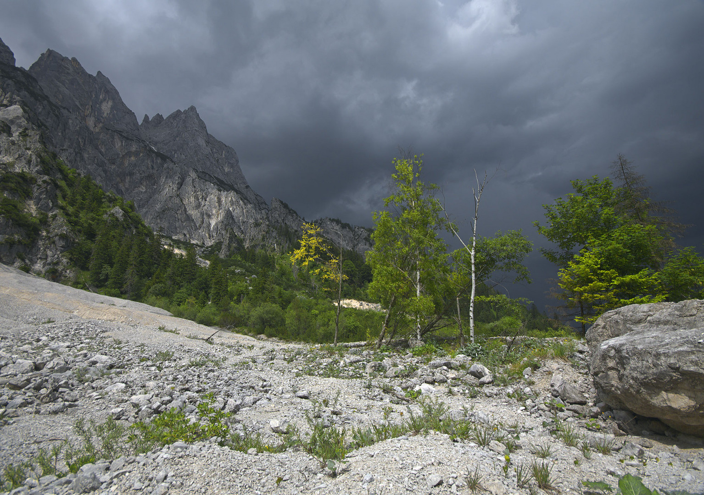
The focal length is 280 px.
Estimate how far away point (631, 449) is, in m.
4.344
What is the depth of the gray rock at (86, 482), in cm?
334.2
